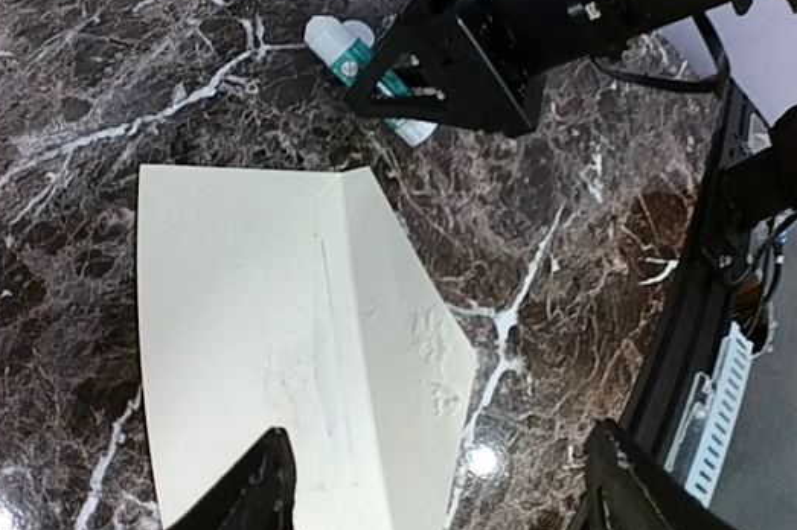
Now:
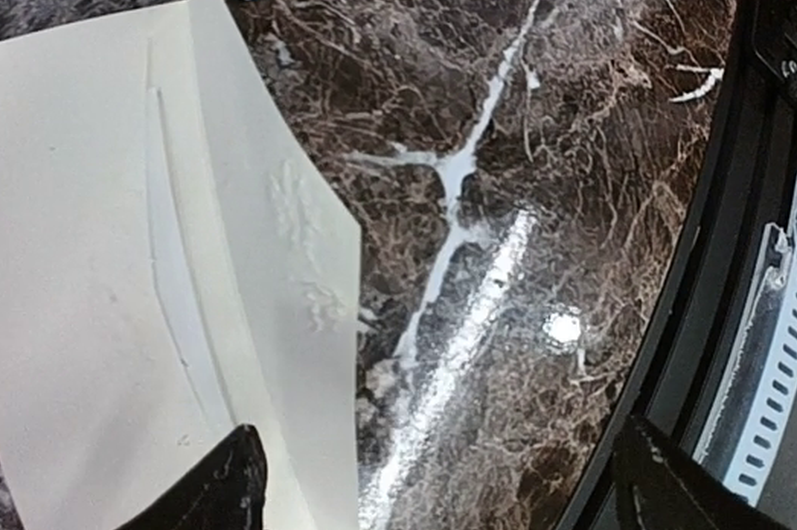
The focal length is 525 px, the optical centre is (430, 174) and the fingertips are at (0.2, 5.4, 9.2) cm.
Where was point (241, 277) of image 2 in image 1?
[374, 378]
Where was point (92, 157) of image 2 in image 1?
[271, 278]
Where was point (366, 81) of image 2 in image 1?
[455, 255]
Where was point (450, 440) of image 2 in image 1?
[488, 498]
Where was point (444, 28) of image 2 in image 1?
[504, 223]
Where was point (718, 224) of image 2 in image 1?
[663, 370]
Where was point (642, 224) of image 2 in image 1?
[613, 367]
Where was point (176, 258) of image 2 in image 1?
[330, 360]
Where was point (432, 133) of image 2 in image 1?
[493, 295]
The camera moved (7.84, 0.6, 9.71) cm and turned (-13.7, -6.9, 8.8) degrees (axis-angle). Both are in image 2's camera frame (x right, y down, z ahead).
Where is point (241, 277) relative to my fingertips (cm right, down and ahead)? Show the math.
In image 1: (374, 378)
Lens distortion: small
With the camera's turn undone = (374, 378) rotated by (13.7, 6.9, -8.8) degrees = (459, 244)
Parallax in x = 459 − 241 = 218 px
Pixels from centre = 459 − 430 = 29 px
Depth = (focal length × move right − pixels from centre × move ahead) / parallax = (525 × 7.84 − 29 × 9.71) / 218 = (4116 − 281.59) / 218 = 3834.41 / 218 = 17.6 cm
Right of the camera ≈ -6.7 cm
Down from the camera ≈ 3.7 cm
Offset = (right, down, depth) − fingertips = (-6.7, 3.7, 17.6) − (0.2, 5.4, 9.2) = (-6.9, -1.7, 8.4) cm
Between the fingers? no
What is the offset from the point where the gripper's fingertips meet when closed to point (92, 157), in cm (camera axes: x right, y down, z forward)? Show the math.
In image 1: (271, 278)
Lens distortion: too large to triangulate
Depth by eye ≈ 16.2 cm
Right of the camera ≈ -12.2 cm
Down from the camera ≈ -0.6 cm
Offset = (right, down, depth) − fingertips = (-12.2, -0.6, 16.2) − (0.2, 5.4, 9.2) = (-12.4, -6.0, 7.0) cm
Between the fingers? no
